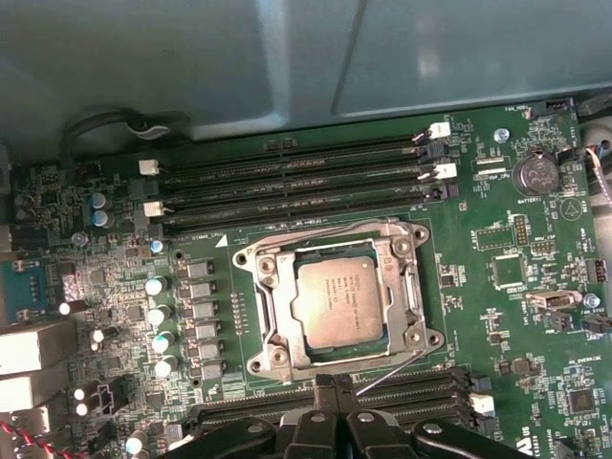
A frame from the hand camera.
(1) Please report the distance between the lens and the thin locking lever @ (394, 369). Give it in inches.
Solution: That's 7.7 inches.
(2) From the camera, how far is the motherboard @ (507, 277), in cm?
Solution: 20.1 centimeters from the camera.
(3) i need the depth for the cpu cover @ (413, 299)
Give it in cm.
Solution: That's 19.1 centimeters.
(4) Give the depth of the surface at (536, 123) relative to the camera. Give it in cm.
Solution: It's about 20.4 centimeters away.
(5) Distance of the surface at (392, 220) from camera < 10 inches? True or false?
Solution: True.
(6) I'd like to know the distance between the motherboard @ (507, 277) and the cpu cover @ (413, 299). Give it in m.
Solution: I'd say 0.055 meters.
